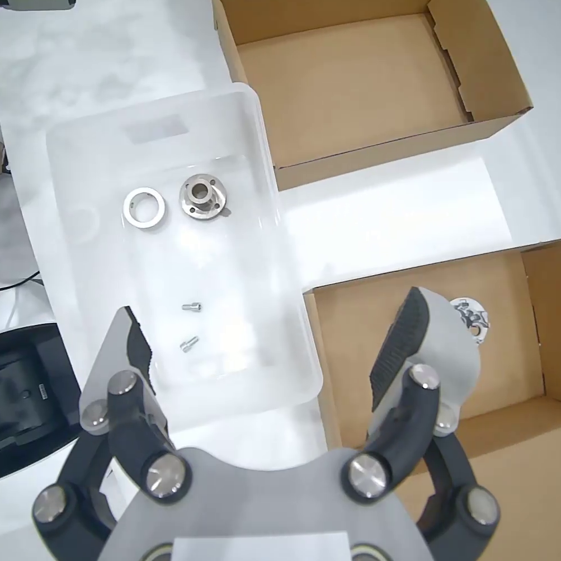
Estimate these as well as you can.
- the metal hub at <203, 198> breadth: 2.2 inches.
- the metal hub at <203, 198> depth: 12.8 inches.
